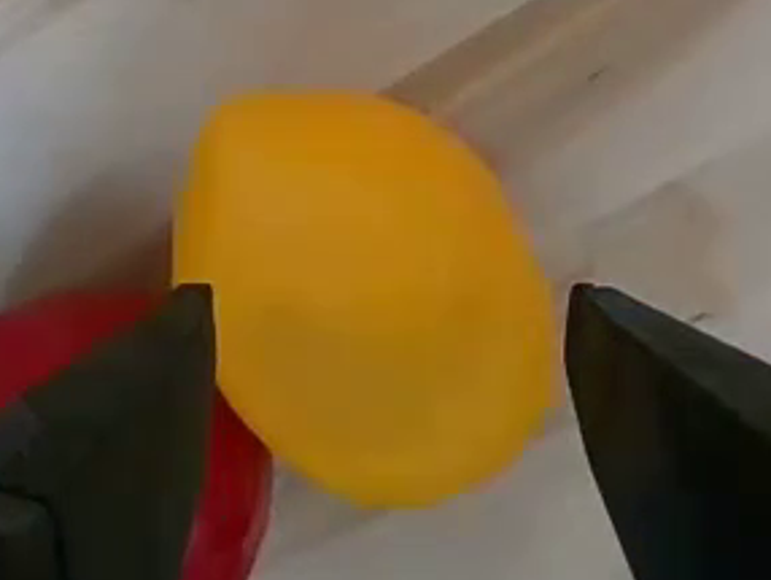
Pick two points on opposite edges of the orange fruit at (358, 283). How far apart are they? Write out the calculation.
Real span ~ 6.4 cm
Opposite edges: (267, 96), (458, 489)
Span in pixels = sqrt((458 - 267)**2 + (489 - 96)**2) = 437 px
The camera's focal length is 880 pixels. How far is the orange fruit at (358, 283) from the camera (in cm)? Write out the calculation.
Distance = focal length * real span / span in pixels = 880 * 6.4 / 437 = 12.9 cm
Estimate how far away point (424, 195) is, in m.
0.124
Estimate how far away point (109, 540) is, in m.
0.068
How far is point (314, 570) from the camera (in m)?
0.215
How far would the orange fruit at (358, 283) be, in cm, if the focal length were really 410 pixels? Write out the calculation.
Distance = focal length * real span / span in pixels = 410 * 6.4 / 437 = 6.0 cm
